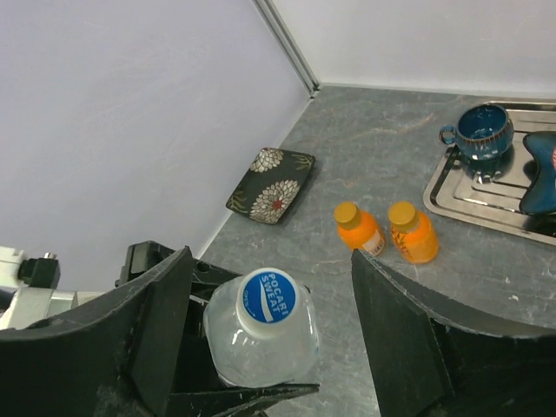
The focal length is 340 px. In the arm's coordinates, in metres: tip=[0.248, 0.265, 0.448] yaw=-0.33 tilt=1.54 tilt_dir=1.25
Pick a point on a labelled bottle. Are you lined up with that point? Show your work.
Labelled bottle: pixel (413, 234)
Going straight down, the gripper lands at: (446, 400)
Gap right in the picture ≈ 0.031 m (measured in the arm's xy plane; from this camera angle, the point appears left of the landing spot)
Gap up in the picture ≈ 0.198 m
Picture right, in the arm's axes = (cos(yaw), sin(yaw)) = (cos(-0.33), sin(-0.33)) = (0.946, -0.324)
Picture up, in the arm's axes = (-sin(yaw), cos(yaw)) = (0.324, 0.946)
Move = gap right × picture right + gap up × picture up = 0.031 × (0.946, -0.324) + 0.198 × (0.324, 0.946) = (0.093, 0.177) m
New position = tip + move = (0.248, 0.265) + (0.093, 0.177) = (0.341, 0.442) m
Distance to move = √(0.093² + 0.177²) = 0.200 m
Lined up (within 0.02 m)? 0.200 ≥ 0.02, so no
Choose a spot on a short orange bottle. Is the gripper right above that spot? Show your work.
Short orange bottle: pixel (360, 232)
Going straight down, the gripper lands at: (446, 400)
Gap right in the picture ≈ -0.046 m
Gap up in the picture ≈ 0.231 m
Picture right, in the arm's axes = (cos(yaw), sin(yaw)) = (cos(-0.33), sin(-0.33)) = (0.946, -0.324)
Picture up, in the arm's axes = (-sin(yaw), cos(yaw)) = (0.324, 0.946)
Move = gap right × picture right + gap up × picture up = -0.046 × (0.946, -0.324) + 0.231 × (0.324, 0.946) = (0.031, 0.233) m
New position = tip + move = (0.248, 0.265) + (0.031, 0.233) = (0.279, 0.498) m
Distance to move = √(0.031² + 0.233²) = 0.235 m
Lined up (within 0.02 m)? 0.235 ≥ 0.02, so no
